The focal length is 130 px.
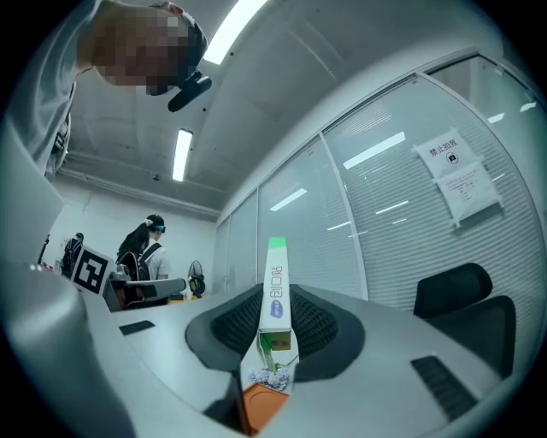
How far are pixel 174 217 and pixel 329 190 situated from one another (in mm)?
4220

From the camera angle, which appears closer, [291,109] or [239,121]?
[291,109]

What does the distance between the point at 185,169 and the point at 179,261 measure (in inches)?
105.83

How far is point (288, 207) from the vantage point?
136.9 centimetres

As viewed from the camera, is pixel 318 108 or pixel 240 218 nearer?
pixel 318 108

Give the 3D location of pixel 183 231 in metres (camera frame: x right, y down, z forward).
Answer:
(-2.729, 0.403, 3.400)

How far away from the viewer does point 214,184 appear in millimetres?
4007

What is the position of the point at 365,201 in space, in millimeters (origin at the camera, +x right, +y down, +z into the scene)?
(608, -110, 754)

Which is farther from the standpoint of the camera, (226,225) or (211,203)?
(211,203)

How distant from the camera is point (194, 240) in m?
3.49

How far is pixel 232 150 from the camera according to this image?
9.647ft

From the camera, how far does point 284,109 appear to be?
2112mm

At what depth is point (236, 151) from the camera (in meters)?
2.98

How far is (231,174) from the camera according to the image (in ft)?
12.10

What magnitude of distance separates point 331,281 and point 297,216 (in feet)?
2.13

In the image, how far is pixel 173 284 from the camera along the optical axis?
183mm

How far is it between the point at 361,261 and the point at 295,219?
699mm
